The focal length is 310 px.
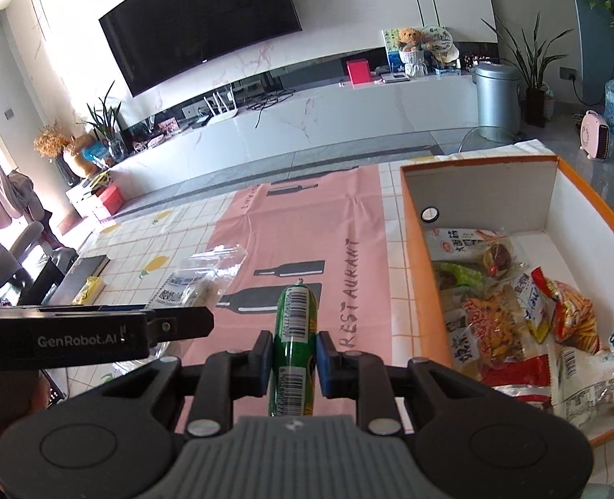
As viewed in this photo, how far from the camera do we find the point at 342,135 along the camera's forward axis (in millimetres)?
1668

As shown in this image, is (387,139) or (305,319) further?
(387,139)

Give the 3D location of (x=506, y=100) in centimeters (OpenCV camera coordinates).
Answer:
(99.6, -75.2, 116.4)

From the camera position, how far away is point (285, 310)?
13.8 centimetres

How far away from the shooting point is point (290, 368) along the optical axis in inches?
4.71

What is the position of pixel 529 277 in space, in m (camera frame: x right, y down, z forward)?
(0.244, 0.026, 0.272)

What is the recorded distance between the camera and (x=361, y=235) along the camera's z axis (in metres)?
0.42

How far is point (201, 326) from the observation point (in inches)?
5.80

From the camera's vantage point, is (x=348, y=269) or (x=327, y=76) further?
(x=327, y=76)

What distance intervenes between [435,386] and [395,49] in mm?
1894

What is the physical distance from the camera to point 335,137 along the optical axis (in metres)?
1.68

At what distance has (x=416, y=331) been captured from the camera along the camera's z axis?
0.956 ft

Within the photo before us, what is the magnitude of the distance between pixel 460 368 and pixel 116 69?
2.41 m

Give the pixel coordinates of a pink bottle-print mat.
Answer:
[299,218]

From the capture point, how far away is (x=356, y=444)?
50mm

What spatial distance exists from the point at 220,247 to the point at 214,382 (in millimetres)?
440

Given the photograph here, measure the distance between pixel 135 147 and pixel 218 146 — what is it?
71.1 centimetres

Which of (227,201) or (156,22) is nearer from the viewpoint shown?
(227,201)
